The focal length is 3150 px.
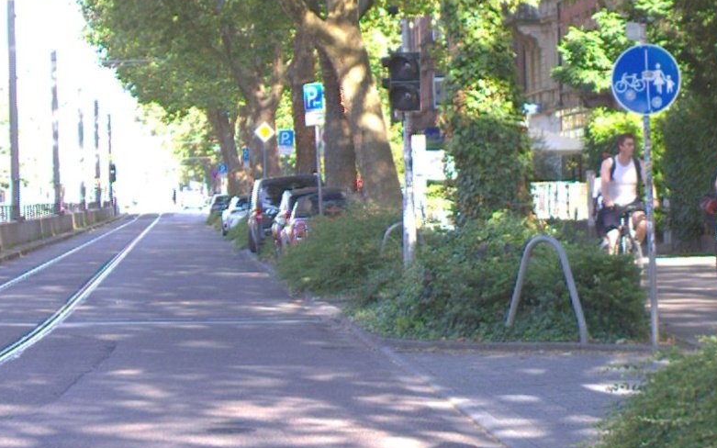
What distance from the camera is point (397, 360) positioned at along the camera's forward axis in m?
29.9

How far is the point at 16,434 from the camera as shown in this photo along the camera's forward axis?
2049 cm

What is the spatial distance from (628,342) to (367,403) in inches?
175

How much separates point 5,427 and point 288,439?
229 cm

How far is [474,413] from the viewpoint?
22.2 metres

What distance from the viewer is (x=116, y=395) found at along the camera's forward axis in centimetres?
2499

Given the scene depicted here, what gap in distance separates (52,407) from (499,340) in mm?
6010

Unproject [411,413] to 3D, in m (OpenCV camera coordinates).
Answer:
(0.38, 1.34, 22.46)

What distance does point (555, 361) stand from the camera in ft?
87.5

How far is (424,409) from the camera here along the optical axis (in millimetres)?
22956

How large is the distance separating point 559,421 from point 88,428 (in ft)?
10.5

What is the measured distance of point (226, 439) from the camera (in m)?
20.2

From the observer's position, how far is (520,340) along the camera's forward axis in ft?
92.7

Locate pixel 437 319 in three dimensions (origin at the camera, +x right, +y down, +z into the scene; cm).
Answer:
(74, 89, 2955)

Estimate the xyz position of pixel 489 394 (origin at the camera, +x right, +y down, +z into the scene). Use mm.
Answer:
(1004, 1294, 24067)

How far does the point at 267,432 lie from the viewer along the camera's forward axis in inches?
811
